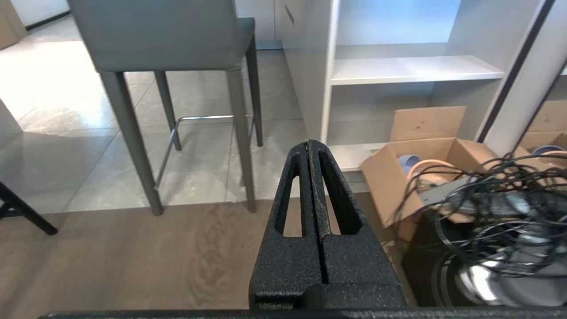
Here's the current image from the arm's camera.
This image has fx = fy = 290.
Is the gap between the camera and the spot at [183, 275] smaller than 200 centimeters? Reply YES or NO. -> YES.
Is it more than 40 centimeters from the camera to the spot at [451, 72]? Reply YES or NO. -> YES.
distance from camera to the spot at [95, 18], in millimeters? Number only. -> 683
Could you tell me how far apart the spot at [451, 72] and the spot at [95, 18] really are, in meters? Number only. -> 1.018
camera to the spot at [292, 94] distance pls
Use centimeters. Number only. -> 189.3
